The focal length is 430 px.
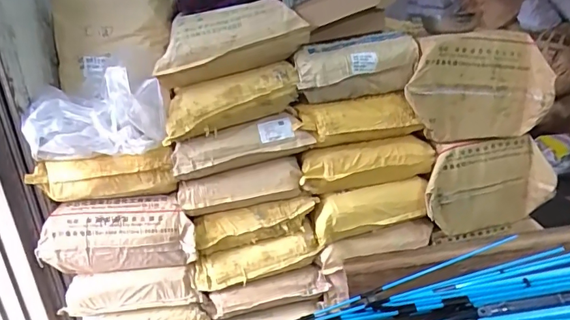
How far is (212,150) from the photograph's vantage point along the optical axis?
126.3 cm

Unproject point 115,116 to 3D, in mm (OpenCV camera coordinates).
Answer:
(-496, -127, 1260)

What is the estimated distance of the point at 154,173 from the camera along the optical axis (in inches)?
49.50

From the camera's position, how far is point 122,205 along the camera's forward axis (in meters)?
1.321

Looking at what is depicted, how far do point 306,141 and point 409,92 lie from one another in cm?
33.0

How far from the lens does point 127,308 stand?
53.36 inches

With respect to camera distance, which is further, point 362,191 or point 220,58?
point 362,191

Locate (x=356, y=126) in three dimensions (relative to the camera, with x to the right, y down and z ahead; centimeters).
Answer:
(21.2, -9.9, 128.8)

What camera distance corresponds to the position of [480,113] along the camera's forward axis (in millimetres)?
1289

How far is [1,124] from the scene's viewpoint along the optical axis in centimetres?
121.0

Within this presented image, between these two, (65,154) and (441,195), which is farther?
(441,195)

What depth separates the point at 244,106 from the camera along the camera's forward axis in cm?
124.4

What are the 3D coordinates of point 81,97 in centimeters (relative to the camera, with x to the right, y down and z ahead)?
(-65.1, -20.0, 137.9)

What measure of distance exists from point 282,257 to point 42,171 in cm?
75.6

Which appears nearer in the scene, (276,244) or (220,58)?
(220,58)

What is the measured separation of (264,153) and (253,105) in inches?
6.00

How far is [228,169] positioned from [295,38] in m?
0.434

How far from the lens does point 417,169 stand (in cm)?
135.5

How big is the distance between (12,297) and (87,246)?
28.8 cm

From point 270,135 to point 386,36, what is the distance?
44.5cm

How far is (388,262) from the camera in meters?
0.400
